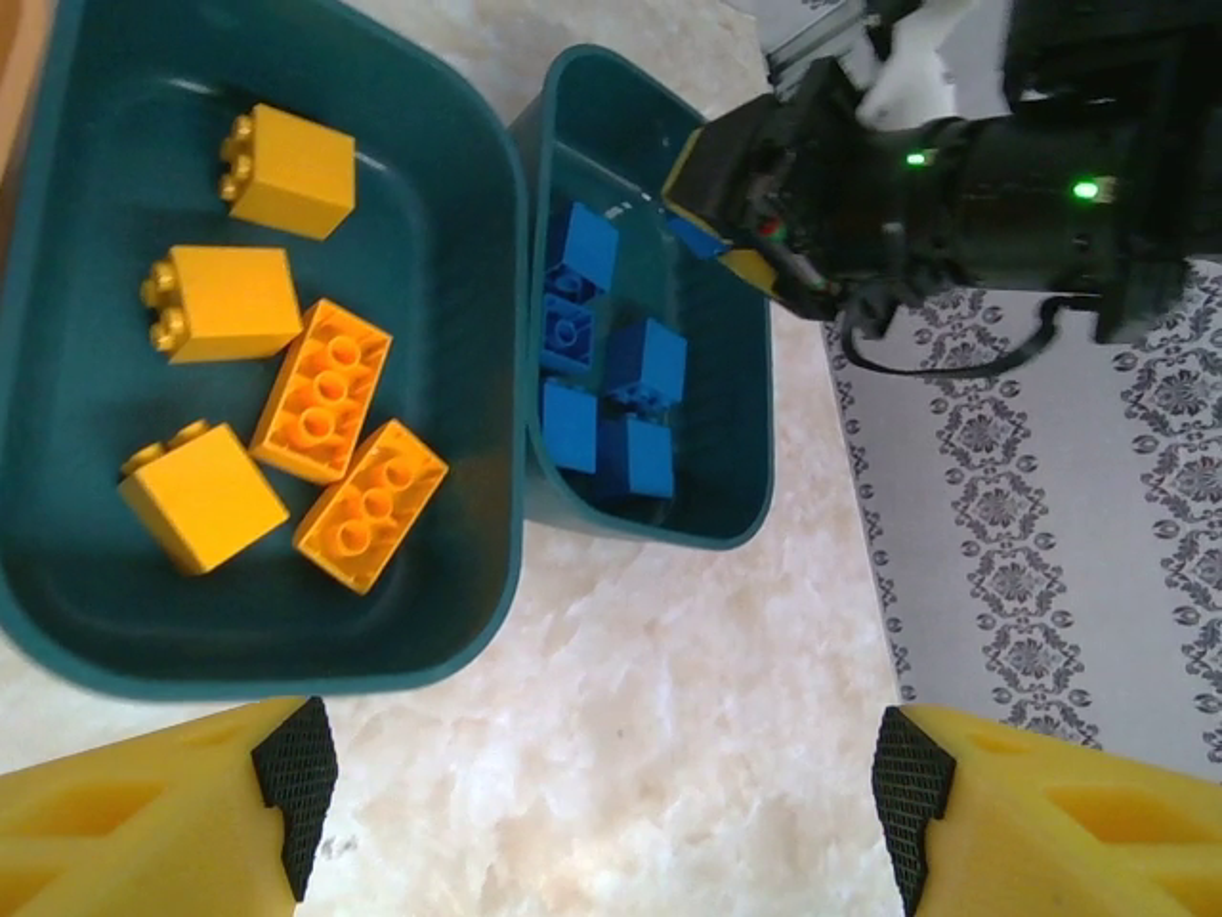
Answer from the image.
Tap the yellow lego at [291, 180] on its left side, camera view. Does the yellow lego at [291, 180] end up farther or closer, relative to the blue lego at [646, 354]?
Closer
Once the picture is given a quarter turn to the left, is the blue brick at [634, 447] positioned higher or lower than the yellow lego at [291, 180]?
Higher
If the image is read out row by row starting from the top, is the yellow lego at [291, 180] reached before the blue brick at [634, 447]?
Yes
